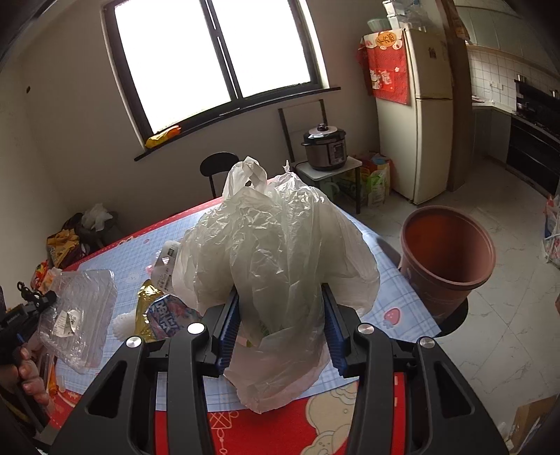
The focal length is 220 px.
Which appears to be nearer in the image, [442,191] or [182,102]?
[182,102]

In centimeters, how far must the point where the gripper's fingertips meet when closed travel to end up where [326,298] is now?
3.8

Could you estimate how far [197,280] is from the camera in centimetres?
10.7

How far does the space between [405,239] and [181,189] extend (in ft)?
4.71

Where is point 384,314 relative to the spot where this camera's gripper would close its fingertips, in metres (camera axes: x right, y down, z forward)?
(0.153, 0.083, 0.140)

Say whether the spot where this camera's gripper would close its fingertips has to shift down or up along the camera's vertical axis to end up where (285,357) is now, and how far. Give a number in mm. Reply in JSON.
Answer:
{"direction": "down", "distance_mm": 28}

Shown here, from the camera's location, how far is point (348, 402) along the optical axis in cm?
20.5

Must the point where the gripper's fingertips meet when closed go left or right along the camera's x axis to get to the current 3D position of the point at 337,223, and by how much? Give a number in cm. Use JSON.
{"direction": "right", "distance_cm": 3.2}

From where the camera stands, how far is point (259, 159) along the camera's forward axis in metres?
1.52

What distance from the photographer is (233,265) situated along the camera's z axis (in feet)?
0.33

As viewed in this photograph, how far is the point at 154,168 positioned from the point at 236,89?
808mm

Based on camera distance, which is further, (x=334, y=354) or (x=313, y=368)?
(x=313, y=368)

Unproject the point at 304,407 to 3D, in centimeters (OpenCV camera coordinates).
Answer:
(3.4, 23.4, 21.5)

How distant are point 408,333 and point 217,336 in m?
0.27

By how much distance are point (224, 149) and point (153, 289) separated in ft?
4.08

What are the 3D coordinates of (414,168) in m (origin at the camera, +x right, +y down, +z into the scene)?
(1.028, -0.484, 1.348)

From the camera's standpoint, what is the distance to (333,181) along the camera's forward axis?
1575mm

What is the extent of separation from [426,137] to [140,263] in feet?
5.76

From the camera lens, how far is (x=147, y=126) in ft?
3.88

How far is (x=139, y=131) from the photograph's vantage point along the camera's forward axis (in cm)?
115.3

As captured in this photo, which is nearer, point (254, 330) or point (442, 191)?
point (254, 330)

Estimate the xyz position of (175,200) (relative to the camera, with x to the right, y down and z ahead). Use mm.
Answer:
(-755, -235, 1447)

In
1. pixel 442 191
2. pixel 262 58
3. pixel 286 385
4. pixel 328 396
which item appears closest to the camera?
pixel 286 385

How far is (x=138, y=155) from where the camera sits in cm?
117.4

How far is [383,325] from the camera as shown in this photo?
26.2cm

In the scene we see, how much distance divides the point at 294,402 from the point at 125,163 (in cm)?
159.3

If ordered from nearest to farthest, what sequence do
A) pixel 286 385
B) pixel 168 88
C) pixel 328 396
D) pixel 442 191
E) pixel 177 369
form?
1. pixel 177 369
2. pixel 286 385
3. pixel 328 396
4. pixel 168 88
5. pixel 442 191
